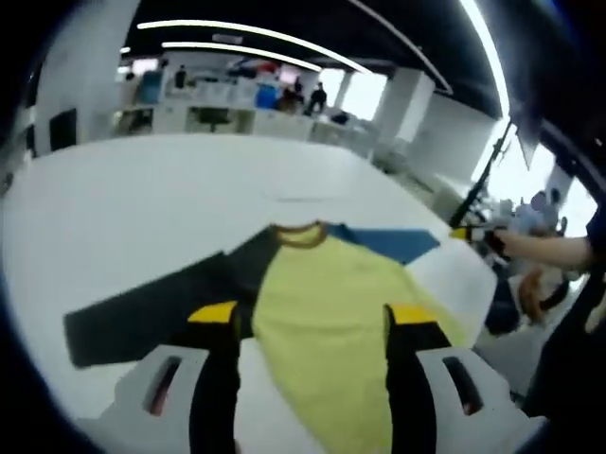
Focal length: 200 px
Prompt: does the camera sit more than 60 centimeters from the mustard collar at <300, 233>
Response: No

Prompt: Distance from the mustard collar at <300, 233> to the big white table at <142, 208>, in centimeters? Just the number.
Response: 36.2

Prompt: What depth would a depth sensor at the camera report for the spot at <420, 148>, in centimeters? Just the number.
Response: 443.3

Prompt: Based on this photo, what's the distance between the spot at <250, 148> and the spot at <307, 230>, in centimeters? Just the number.
Response: 51.9

Prompt: How far back from the lens is the big white table at <142, 208>, in centimeters? Just the number.
Response: 32.4

Prompt: How far off is the spot at <307, 230> from whoever took this picture, in centimeters? Just the number.
Response: 43.8

Prompt: Please tell me the depth of the spot at <305, 384> as seen from the camera. Report lengths in centimeters. Just the number.
Response: 18.7

